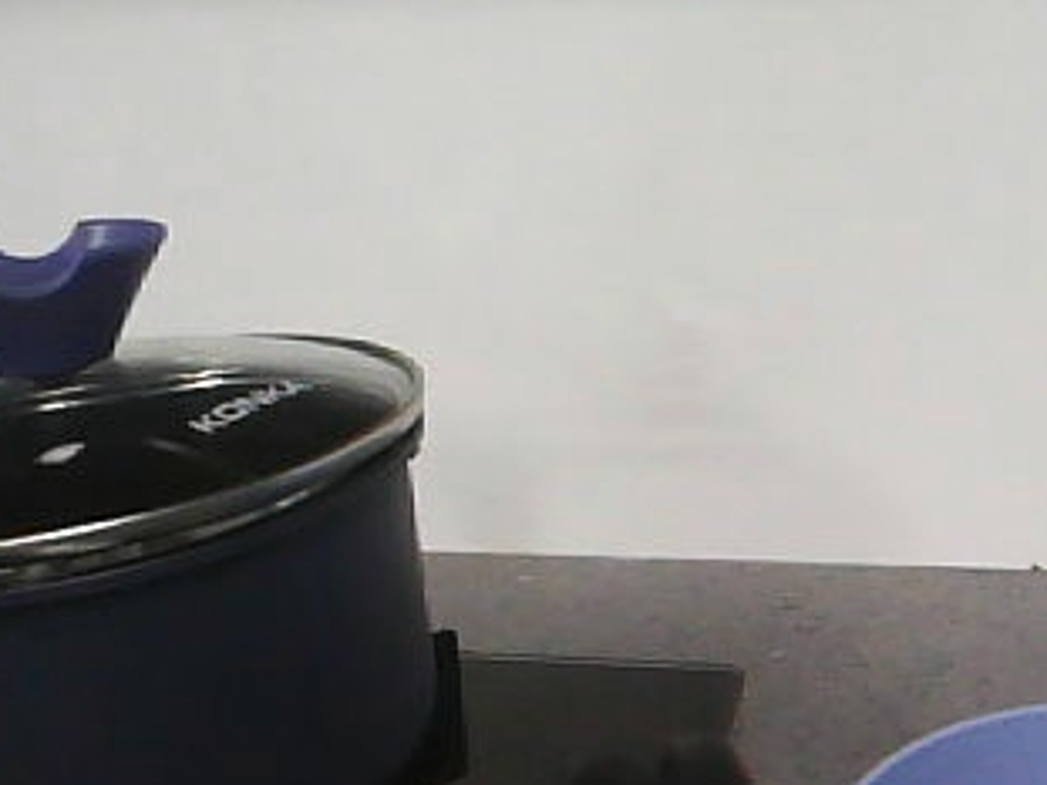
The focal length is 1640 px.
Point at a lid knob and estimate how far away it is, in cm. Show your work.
Pixel: (42, 318)
Edges: (25, 256), (43, 379)
Span in the image = sqrt((43 - 25)**2 + (379 - 256)**2) = 124 px
Real span ~ 3.0 cm
Distance from the camera = focal length * real span / span in the image = 1640 * 3.0 / 124 = 39.7 cm
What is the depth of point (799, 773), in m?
0.531
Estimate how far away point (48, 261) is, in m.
0.389
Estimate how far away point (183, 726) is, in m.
0.351
